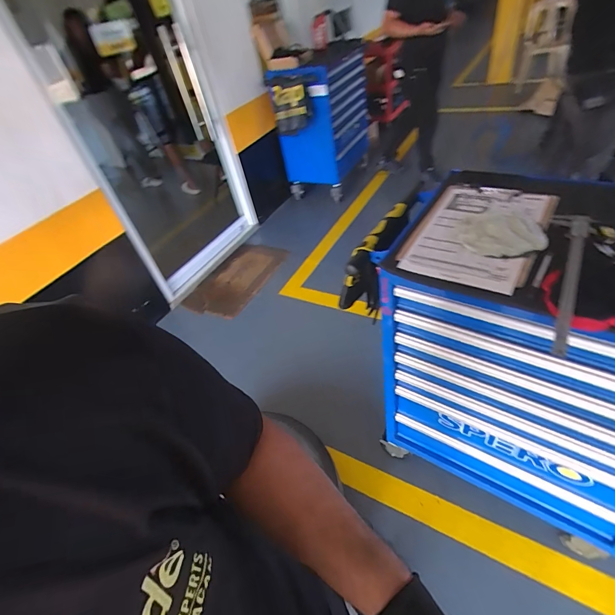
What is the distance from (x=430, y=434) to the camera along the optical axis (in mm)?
1115

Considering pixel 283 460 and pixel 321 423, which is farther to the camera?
pixel 321 423

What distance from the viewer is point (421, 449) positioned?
1194 millimetres

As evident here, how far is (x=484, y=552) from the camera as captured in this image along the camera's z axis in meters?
1.145

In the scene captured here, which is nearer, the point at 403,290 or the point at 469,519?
the point at 403,290

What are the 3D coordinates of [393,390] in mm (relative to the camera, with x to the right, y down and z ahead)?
(251, 241, 1036)

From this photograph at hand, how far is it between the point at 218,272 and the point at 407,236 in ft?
6.432

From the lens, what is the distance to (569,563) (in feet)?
3.537

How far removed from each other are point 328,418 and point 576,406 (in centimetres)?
149.6

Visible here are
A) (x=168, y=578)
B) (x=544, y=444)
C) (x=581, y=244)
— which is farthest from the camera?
(x=544, y=444)

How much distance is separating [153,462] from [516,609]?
1384mm

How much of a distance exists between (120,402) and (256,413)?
213 millimetres

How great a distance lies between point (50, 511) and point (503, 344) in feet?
2.511

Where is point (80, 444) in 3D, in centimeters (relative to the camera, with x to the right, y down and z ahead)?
(-9.2, 5.6, 14.4)

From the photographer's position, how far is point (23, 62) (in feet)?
4.355

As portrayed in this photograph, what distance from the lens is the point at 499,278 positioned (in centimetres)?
66.4

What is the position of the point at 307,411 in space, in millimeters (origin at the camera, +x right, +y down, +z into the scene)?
(-2, 623, 2121)

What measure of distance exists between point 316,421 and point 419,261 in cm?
156.9

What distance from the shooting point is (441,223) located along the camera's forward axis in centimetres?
83.2

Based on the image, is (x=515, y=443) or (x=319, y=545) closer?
(x=319, y=545)

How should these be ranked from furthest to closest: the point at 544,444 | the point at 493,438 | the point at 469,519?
1. the point at 469,519
2. the point at 493,438
3. the point at 544,444

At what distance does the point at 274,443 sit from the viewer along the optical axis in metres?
0.358

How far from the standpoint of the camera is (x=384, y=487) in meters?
1.295
